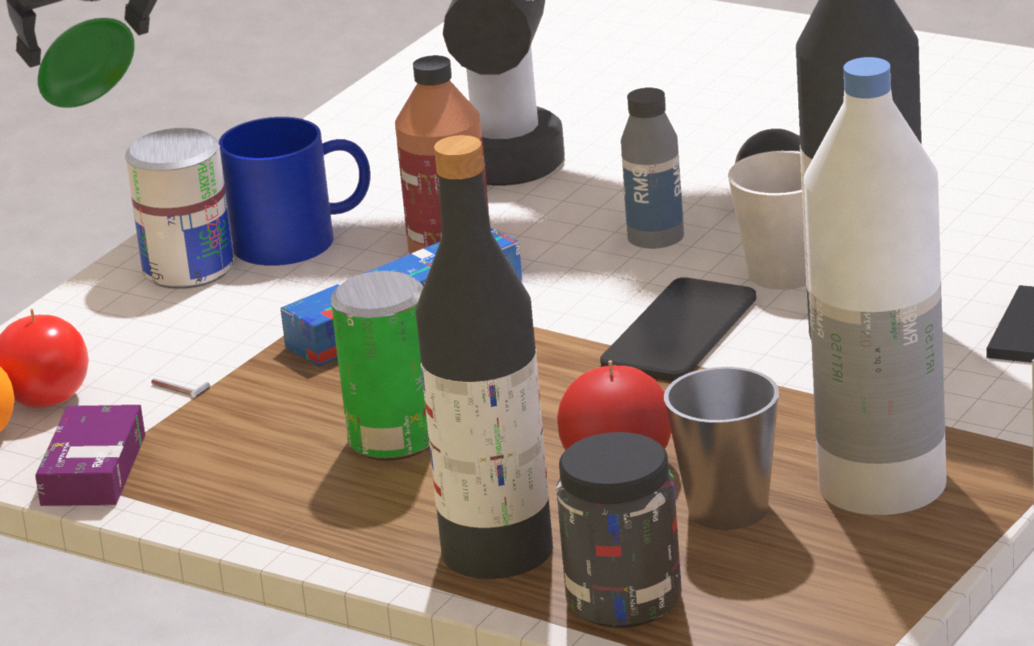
What's the camera's distance to the can at (180, 207)? Tell me briefly.
The depth is 2.66 m.
Between the cup at (724, 443) and the can at (180, 207), what's the distance? Tell me briefly.
Straight line: 0.59 m.
Could you check if the mug at (283, 189) is closer to the camera than 1 m? Yes or no?
no
Depth of the cup at (724, 443) from the viewer? Tell me briefly.
Around 2.26 m.
the bottle at (876, 304) or the surface at (250, 340) nearer to camera
Tell me briefly.
The bottle at (876, 304).
What depth would a depth sensor at the camera report for the surface at (868, 72)? Tell me briefly.
2.19 m or so.
